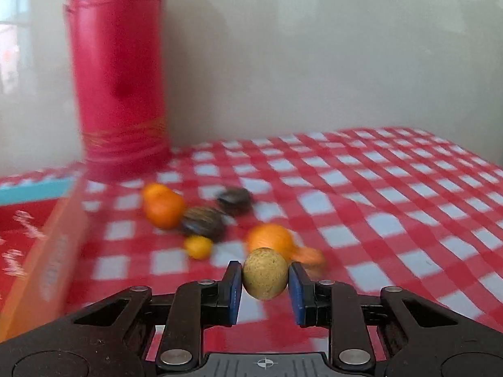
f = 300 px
Once the photo is flipped left to right, which side of the frame holds the tall red thermos flask at (113, 9), right or left?
A. left
B. right
Answer: B
Of the two upright gridlines in a rule-of-thirds overlay, which one, right or left, is closer to the box at (11, 244)?
A. left
B. right
Answer: A
To tow the small orange fruit at (196, 246) farther from the tall red thermos flask at (113, 9), which way should the robot drag it, right or left?
A. left
B. right
Answer: B
Nudging the red-and-white cloth at (404, 207) so it sits nearer the image's vertical centre line means moving it which way, left or right?
A. left
B. right
Answer: A
